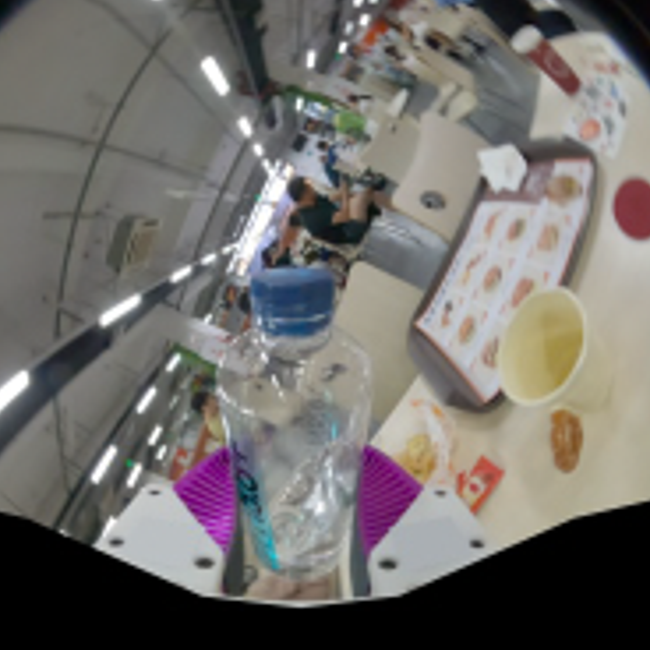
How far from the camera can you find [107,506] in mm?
4199

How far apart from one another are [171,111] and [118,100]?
122.2cm

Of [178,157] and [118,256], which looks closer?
[118,256]

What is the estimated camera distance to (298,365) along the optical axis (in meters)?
0.09

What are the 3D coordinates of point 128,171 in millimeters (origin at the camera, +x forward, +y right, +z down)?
(3135, -2589, -2094)

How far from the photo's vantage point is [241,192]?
272.11 inches

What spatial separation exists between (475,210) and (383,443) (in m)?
0.45

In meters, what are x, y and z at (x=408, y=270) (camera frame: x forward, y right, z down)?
(2.697, 0.755, -0.493)

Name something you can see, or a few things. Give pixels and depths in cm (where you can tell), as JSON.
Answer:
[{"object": "blue cap", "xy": [294, 294], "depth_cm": 8.3}, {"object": "red bowl", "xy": [637, 206]}, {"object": "picture menu board", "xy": [489, 270], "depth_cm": 41.2}, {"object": "pale yellow cup", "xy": [545, 344], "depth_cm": 22.2}, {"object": "clear plastic water bottle", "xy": [291, 429]}, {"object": "table", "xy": [471, 429], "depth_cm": 33.6}]

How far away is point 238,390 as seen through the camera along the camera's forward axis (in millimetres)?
86

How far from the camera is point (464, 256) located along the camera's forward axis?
48.8 centimetres

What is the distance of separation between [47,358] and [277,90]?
6392 millimetres

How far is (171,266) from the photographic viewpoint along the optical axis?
230.92 inches

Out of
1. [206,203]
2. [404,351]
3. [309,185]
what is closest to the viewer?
[404,351]

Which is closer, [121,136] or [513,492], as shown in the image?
[513,492]

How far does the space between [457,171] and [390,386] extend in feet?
1.80

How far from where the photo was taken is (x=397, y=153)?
57.20 inches

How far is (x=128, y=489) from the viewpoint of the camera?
181.58 inches
